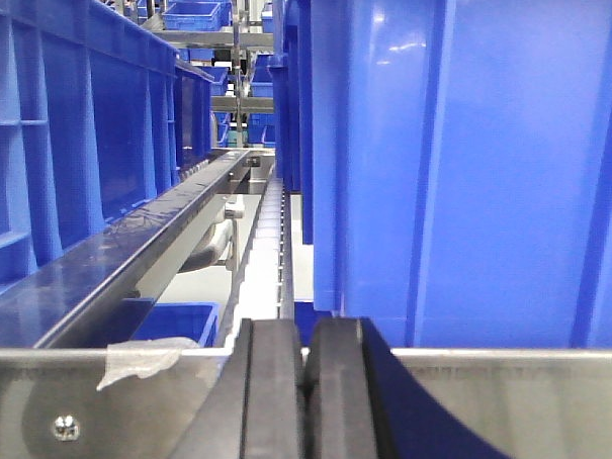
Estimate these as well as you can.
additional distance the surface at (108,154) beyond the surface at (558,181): 192 millimetres
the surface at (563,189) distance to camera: 192 millimetres
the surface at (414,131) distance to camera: 185 millimetres
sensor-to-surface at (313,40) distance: 208 millimetres
